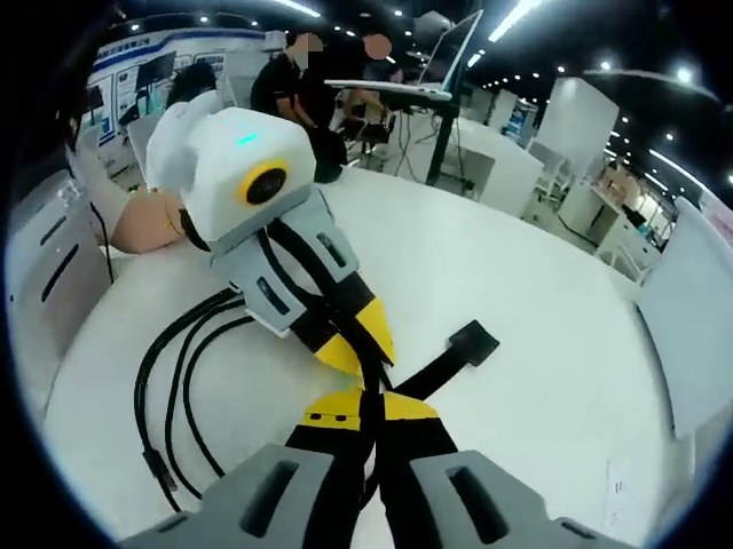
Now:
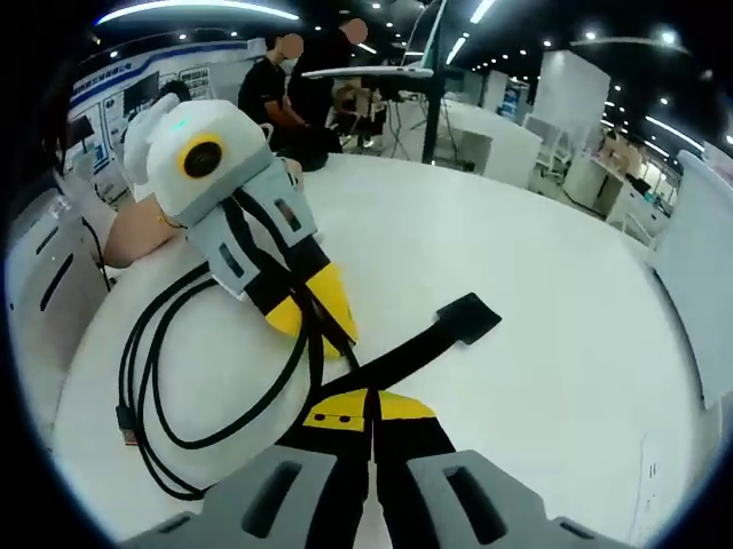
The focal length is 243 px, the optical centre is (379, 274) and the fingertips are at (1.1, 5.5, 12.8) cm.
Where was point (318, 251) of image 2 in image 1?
[364, 286]
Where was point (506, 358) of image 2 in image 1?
[503, 380]
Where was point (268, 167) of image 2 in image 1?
[309, 197]
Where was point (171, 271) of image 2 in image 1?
[178, 278]
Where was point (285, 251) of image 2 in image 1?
[332, 286]
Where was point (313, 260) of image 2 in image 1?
[359, 295]
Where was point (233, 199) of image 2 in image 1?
[265, 230]
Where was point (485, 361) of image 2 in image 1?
[485, 382]
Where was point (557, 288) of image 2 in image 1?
[549, 321]
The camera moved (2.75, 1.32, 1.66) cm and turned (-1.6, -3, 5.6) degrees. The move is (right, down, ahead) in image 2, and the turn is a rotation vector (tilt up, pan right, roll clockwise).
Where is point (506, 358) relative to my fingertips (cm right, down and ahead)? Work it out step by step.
Same point in image 1: (503, 380)
Lens distortion: too large to triangulate
Depth by eye: about 14.7 cm
Right of the camera: about 9.0 cm
Down from the camera: about 5.9 cm
From the fingertips = (right, down, depth) - fingertips = (9.0, 5.9, 14.7) - (1.1, 5.5, 12.8) = (7.9, 0.4, 1.9) cm
Between the fingers? no
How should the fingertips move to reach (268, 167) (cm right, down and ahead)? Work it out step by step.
Same point in image 1: (309, 197)
Lens distortion: too large to triangulate
Depth by eye: about 13.9 cm
Right of the camera: about -7.4 cm
Down from the camera: about -7.2 cm
From the fingertips = (right, down, depth) - fingertips = (-7.4, -7.2, 13.9) - (1.1, 5.5, 12.8) = (-8.5, -12.7, 1.1) cm
Between the fingers? no
